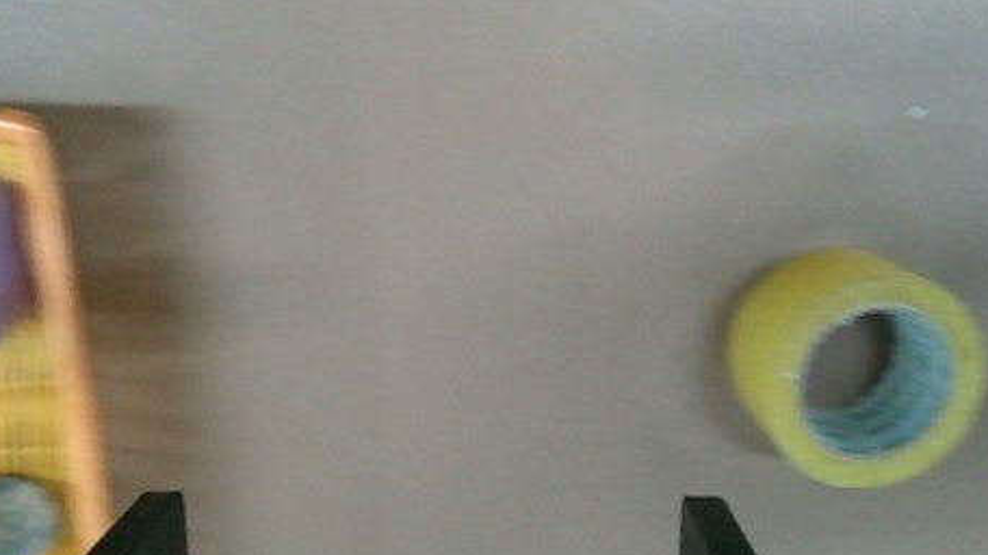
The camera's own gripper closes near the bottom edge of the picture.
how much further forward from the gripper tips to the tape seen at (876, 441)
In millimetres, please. approximately 246 mm
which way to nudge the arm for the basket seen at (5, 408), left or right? left
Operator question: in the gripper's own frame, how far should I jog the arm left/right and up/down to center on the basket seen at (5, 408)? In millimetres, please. left: 225 mm, then down: 47 mm
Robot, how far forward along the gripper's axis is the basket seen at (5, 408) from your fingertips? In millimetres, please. approximately 239 mm
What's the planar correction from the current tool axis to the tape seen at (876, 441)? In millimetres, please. right: 204 mm, then down: 65 mm
